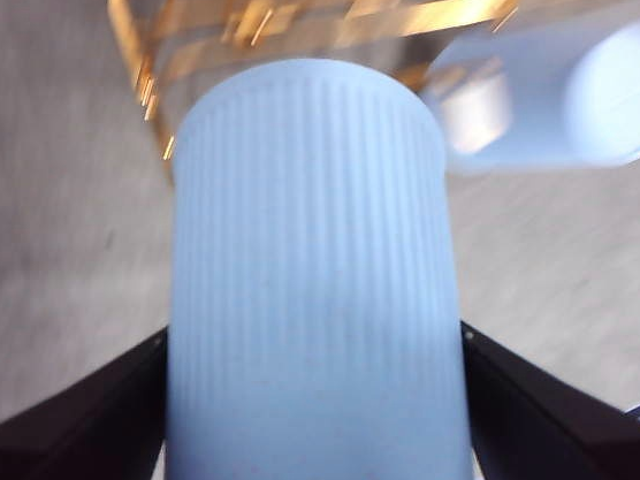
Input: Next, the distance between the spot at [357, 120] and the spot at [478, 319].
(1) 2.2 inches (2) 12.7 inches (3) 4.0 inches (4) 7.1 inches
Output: 2
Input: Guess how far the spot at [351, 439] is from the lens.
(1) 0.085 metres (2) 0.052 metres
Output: 1
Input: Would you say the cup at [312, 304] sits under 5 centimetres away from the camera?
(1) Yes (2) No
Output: 2
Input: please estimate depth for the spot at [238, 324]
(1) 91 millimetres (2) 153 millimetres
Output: 1
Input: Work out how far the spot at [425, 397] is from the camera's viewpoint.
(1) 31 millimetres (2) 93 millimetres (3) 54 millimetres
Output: 2
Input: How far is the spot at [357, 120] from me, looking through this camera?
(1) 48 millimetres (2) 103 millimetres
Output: 2
